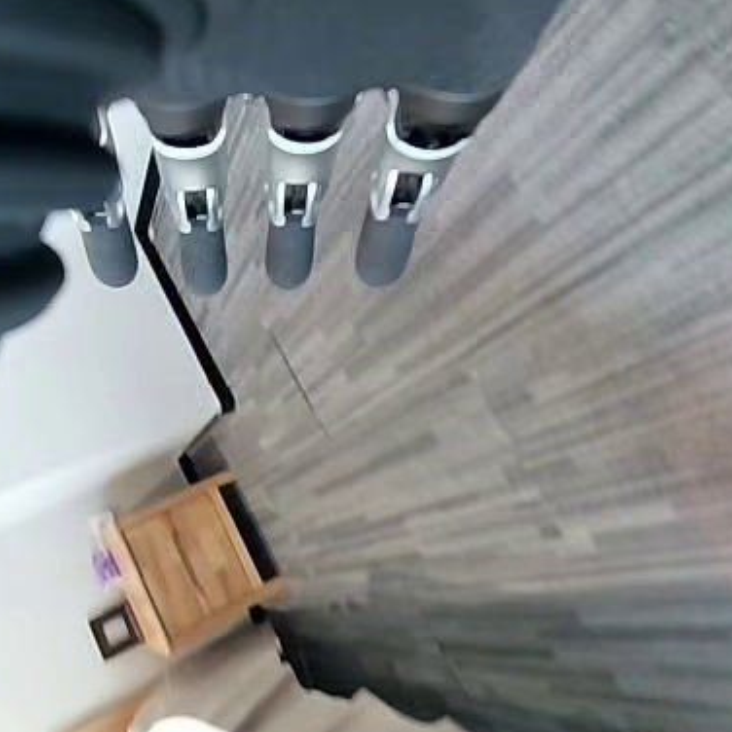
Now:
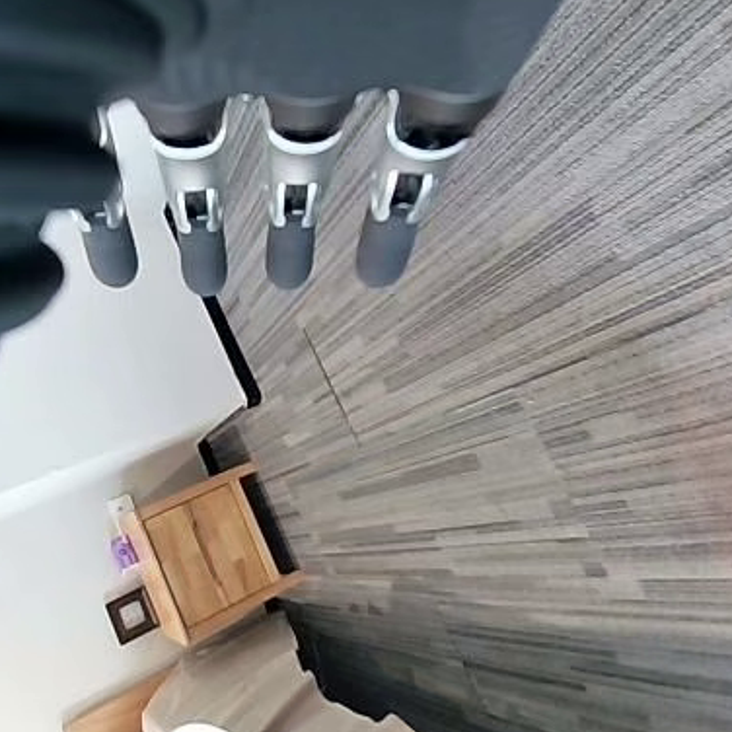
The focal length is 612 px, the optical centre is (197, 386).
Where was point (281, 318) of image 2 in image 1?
[247, 322]
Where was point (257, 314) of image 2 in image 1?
[226, 321]
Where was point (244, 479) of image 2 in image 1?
[223, 488]
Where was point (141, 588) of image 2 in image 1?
[124, 604]
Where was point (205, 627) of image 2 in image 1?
[188, 637]
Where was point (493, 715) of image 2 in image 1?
[473, 698]
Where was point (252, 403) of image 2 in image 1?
[226, 410]
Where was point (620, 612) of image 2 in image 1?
[576, 570]
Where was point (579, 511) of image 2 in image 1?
[530, 474]
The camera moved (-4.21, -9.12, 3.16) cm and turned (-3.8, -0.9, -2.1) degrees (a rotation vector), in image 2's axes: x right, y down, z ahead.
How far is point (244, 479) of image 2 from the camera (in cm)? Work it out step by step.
In image 1: (223, 488)
Lens distortion: small
With the camera's turn undone = (223, 488) rotated by (3.8, 0.9, 2.1) degrees = (229, 448)
Parallax in y = 448 - 479 = -31 px
Pixels from centre = 448 - 386 = 62 px
Depth = (focal length * move down - pixels from centre * move ahead) / parallax = (612 * (-9.12) - 62 * 3.16) / (-31) = (-5581.44 - 195.92) / (-31) = -5777.36 / (-31) = 186.4 cm
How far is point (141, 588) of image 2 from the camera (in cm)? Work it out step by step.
In image 1: (124, 604)
Lens distortion: small
With the camera's turn undone = (124, 604) rotated by (3.8, 0.9, 2.1) degrees = (128, 556)
Parallax in y = 556 - 588 = -32 px
Pixels from centre = 556 - 386 = 170 px
Depth = (focal length * move down - pixels from centre * move ahead) / parallax = (612 * (-9.12) - 170 * 3.16) / (-32) = (-5581.44 - 537.2) / (-32) = -6118.64 / (-32) = 191.2 cm
